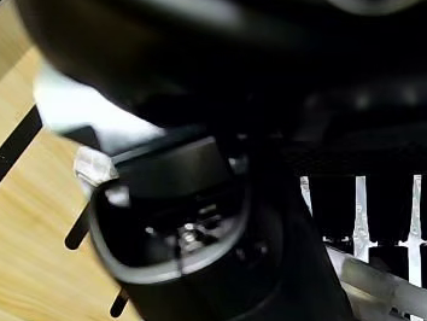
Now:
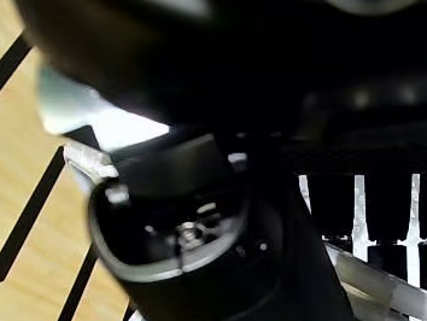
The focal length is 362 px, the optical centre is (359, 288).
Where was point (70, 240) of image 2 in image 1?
hidden
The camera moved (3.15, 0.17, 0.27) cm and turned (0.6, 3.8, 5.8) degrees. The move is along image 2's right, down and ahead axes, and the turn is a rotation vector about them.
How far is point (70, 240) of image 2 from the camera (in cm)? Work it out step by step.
Match in image 1: hidden, so can't triangulate
Depth ≈ 47.3 cm
